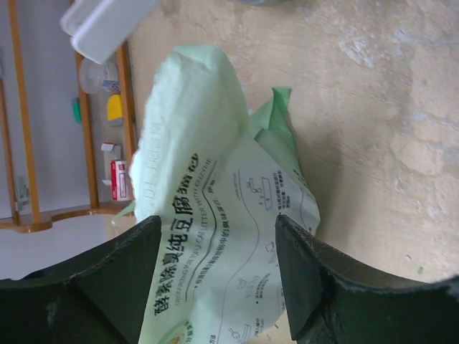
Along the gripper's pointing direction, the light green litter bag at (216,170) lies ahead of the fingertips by 3.3 cm.
